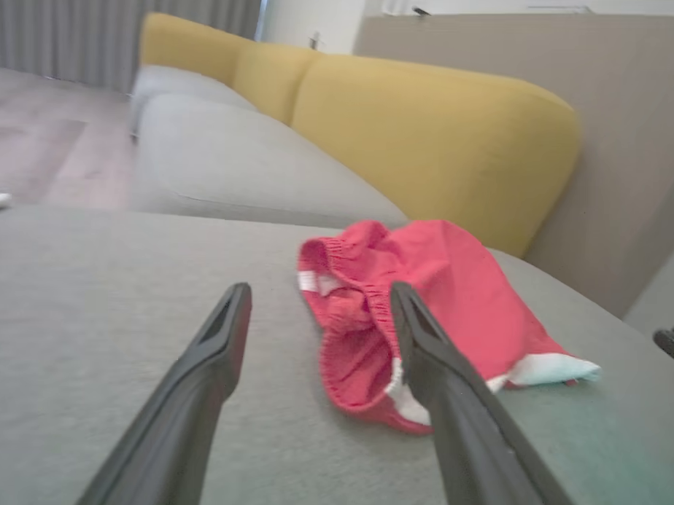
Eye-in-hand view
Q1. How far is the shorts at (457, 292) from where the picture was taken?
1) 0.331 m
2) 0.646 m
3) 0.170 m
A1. 1)

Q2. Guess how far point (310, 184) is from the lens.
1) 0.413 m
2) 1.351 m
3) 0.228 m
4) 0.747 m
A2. 4)

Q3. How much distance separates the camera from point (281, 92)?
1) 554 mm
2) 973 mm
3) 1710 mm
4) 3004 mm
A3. 3)

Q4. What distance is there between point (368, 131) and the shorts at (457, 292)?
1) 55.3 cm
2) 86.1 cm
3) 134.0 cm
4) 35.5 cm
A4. 2)

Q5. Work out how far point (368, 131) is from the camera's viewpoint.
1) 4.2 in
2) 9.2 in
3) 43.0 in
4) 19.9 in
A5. 3)

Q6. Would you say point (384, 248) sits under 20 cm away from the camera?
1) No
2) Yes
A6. 1)

